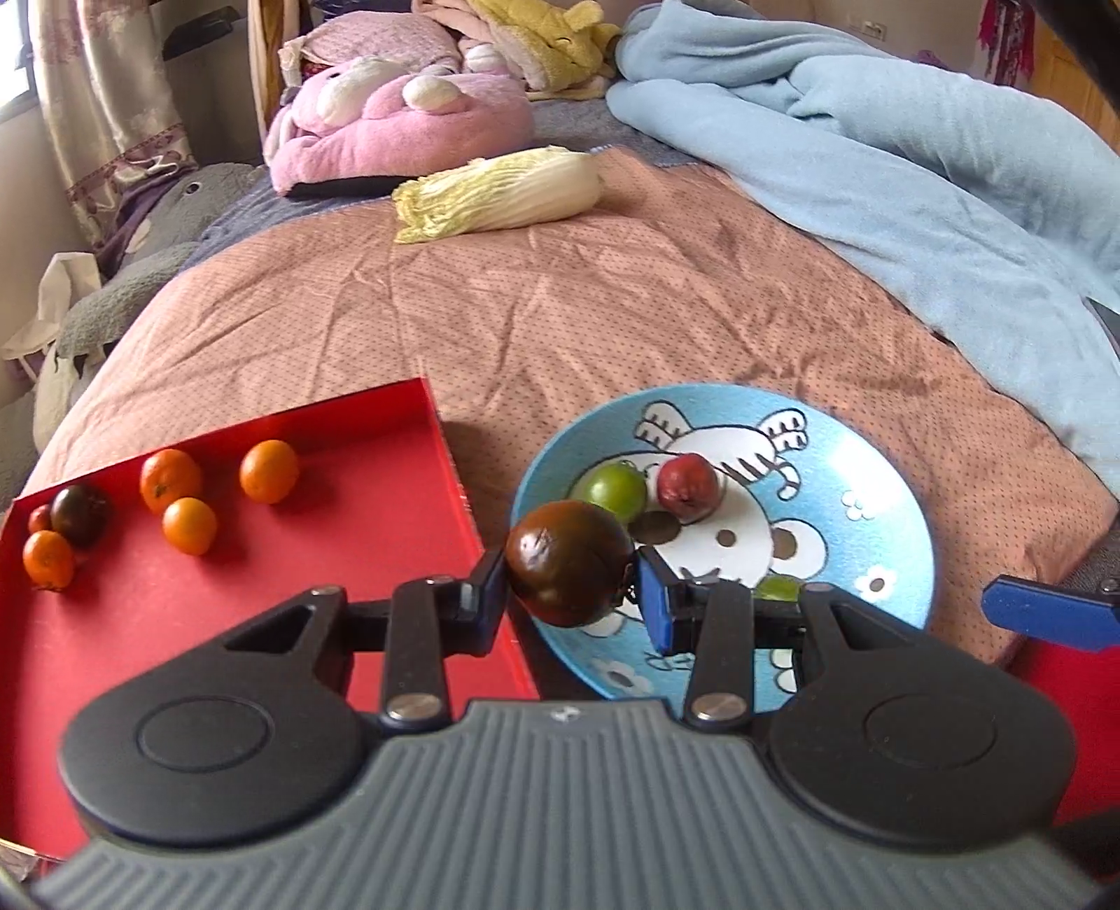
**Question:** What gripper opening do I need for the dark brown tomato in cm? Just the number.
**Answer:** 3.4

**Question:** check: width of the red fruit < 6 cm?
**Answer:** Yes.

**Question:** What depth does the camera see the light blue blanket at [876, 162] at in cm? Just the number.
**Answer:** 39.6

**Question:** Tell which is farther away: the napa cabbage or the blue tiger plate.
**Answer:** napa cabbage

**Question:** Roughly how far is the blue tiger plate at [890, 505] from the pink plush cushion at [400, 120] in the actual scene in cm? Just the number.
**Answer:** 61.4

